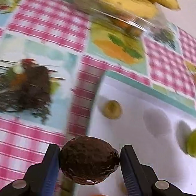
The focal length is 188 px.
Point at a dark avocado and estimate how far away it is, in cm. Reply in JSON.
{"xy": [89, 159], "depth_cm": 10.1}
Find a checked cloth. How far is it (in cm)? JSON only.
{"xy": [41, 19], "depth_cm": 27.2}
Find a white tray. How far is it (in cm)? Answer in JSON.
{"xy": [159, 99], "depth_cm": 27.6}
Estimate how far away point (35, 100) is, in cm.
19.8
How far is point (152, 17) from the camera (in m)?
0.317
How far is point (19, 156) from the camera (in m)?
0.188
